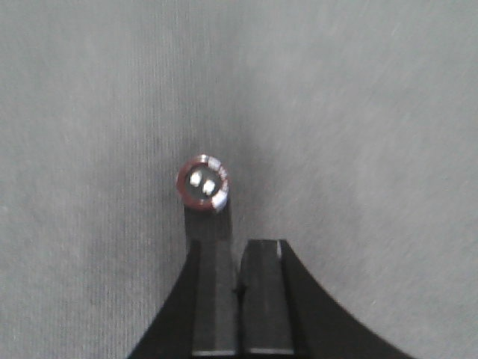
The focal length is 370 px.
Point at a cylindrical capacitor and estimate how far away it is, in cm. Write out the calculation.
Location: (202, 181)
Endpoints: (200, 210), (205, 154)
Size in the image = √((205 - 200)² + (210 - 154)²) = 56 px
True size ≈ 3.2 cm
Depth = focal length · true size / size in the image = 370 · 3.2 / 56 = 21.1 cm
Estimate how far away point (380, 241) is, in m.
0.242
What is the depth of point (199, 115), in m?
0.256
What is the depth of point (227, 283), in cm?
9.0
